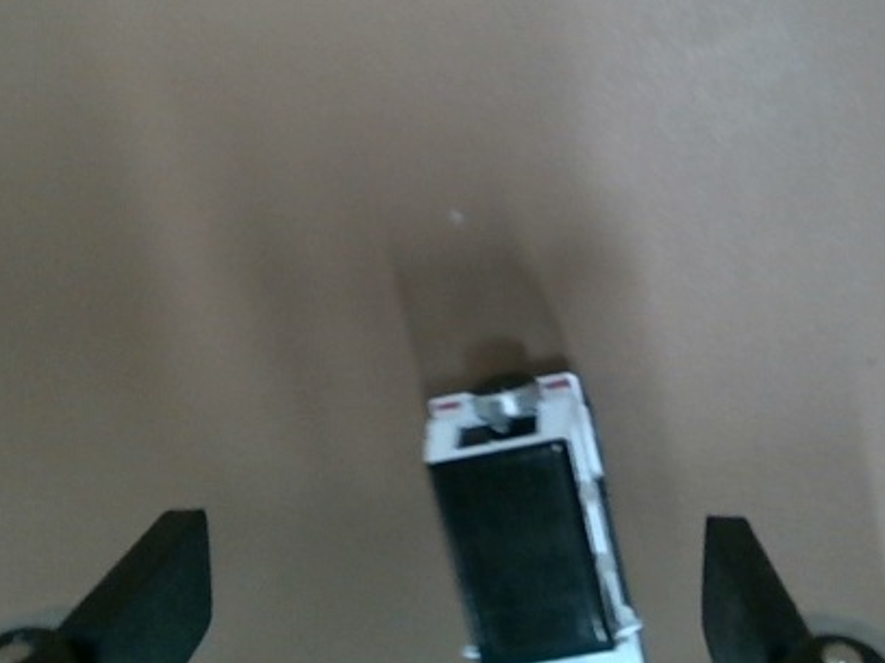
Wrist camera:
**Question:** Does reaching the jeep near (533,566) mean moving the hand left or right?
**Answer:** right

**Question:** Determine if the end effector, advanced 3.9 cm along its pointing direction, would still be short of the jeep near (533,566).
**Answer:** yep

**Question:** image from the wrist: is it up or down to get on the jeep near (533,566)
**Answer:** down

